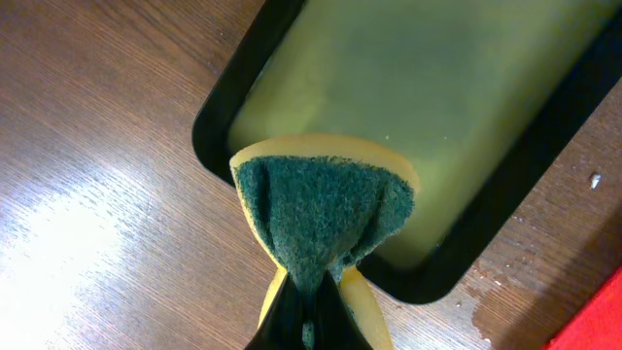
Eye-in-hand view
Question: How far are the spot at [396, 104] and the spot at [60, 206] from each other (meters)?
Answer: My estimate is 0.28 m.

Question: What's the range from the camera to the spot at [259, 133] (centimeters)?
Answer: I'd say 23 cm.

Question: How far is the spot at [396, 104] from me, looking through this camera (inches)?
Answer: Maybe 9 in.

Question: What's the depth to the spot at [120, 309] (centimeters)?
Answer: Around 26 cm.

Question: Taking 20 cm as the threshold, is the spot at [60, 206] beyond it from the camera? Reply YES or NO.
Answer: YES.

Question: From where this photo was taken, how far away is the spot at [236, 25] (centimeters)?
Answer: Approximately 23 cm.

